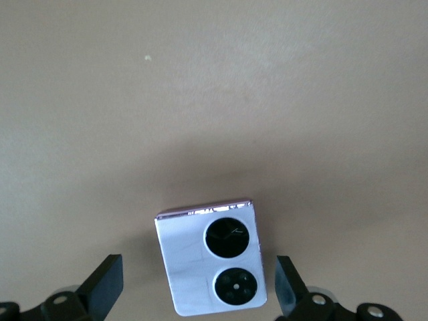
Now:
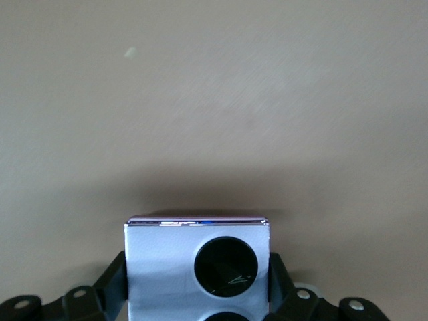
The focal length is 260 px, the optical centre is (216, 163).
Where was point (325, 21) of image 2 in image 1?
[295, 8]
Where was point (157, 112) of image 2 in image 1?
[176, 99]
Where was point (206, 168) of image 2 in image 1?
[218, 136]
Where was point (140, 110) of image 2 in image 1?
[162, 99]
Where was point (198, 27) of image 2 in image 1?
[198, 28]
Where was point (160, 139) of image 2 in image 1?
[181, 119]
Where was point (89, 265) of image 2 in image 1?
[143, 219]
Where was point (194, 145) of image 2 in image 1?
[207, 120]
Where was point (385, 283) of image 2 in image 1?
[361, 203]
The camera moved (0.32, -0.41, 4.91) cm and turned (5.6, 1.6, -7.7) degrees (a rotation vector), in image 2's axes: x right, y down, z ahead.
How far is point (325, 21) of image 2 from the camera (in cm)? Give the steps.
In image 1: (295, 8)
Lens distortion: small
Corrected for the turn = (295, 8) rotated by (-5.6, -1.6, 7.7) degrees = (301, 52)
Disparity in y = 52 − 21 = 31 px
Pixels from centre = 52 − 163 = -111 px
Depth = (focal length × move down − pixels from centre × move ahead) ÷ disparity = (260 × (-0.41) − (-111) × 4.91) ÷ 31 = (-106.6 − (-545.01)) ÷ 31 = 438.41 ÷ 31 = 14.1 cm
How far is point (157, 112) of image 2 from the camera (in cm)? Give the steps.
In image 1: (176, 99)
Lens distortion: small
Corrected for the turn = (176, 99) rotated by (-5.6, -1.6, 7.7) degrees = (177, 120)
Disparity in x = 177 − 157 = 20 px
Pixels from centre = 177 − 216 = -39 px
Depth = (focal length × move right − pixels from centre × move ahead) ÷ disparity = (260 × 0.32 − (-39) × 4.91) ÷ 20 = (83.2 − (-191.49)) ÷ 20 = 274.69 ÷ 20 = 13.7 cm
